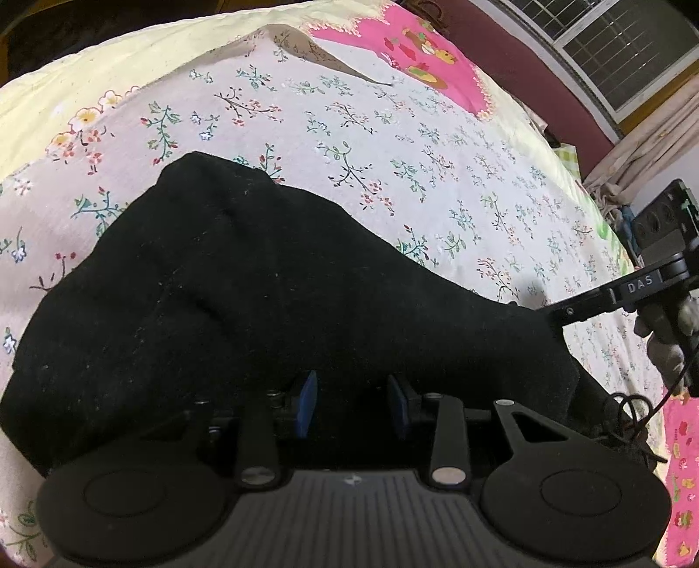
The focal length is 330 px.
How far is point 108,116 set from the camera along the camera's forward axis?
13.8 centimetres

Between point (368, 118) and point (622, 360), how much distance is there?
0.613 metres

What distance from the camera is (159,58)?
6.82 inches

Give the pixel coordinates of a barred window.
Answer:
[612,53]

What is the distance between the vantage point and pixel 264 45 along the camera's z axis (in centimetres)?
24.6

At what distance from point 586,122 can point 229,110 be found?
2.163m

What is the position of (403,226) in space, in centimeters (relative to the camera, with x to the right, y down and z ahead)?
(4.2, -6.0, 25.1)

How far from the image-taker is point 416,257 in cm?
24.6

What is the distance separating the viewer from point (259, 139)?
212 millimetres

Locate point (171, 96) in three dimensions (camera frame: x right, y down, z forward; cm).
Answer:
(-12.5, -14.6, 17.2)

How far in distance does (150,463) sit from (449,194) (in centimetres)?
32.1

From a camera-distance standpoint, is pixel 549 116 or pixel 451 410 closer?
pixel 451 410

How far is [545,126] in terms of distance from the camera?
1483 millimetres

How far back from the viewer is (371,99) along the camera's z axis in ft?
1.021

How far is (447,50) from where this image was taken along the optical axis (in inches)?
24.18

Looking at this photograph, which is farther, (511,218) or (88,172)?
(511,218)

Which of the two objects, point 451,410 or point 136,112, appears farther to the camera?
point 136,112

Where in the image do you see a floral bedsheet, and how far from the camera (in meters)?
[437, 175], 0.306 meters

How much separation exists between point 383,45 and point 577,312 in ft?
1.789
